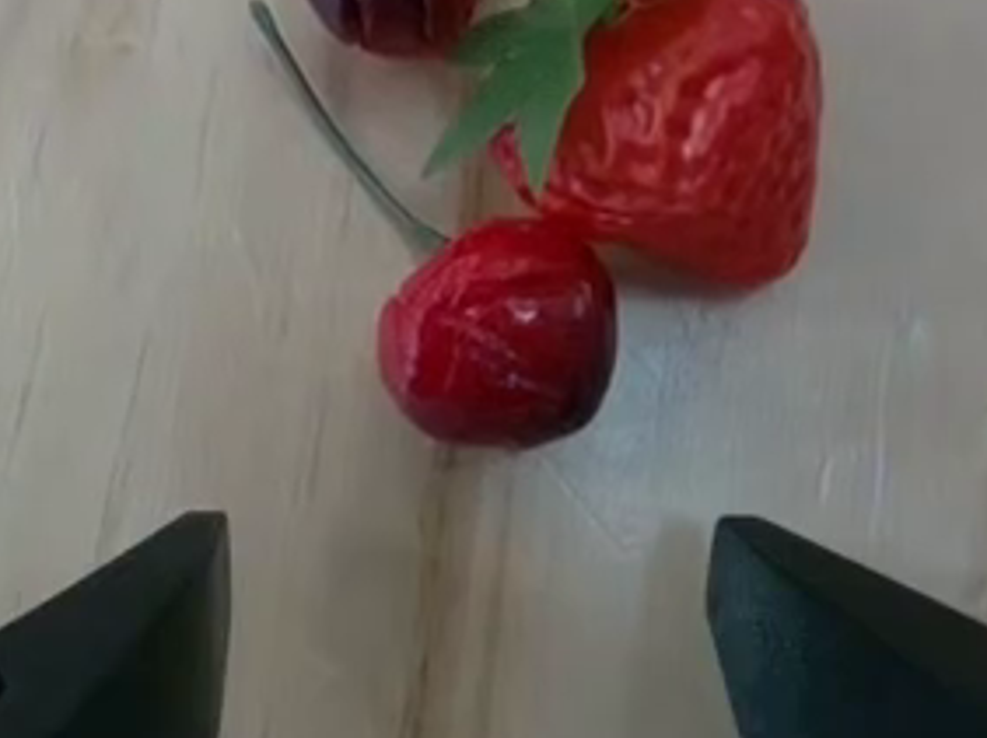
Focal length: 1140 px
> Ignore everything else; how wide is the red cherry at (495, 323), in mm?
22
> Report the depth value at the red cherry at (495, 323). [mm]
105
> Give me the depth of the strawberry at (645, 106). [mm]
98
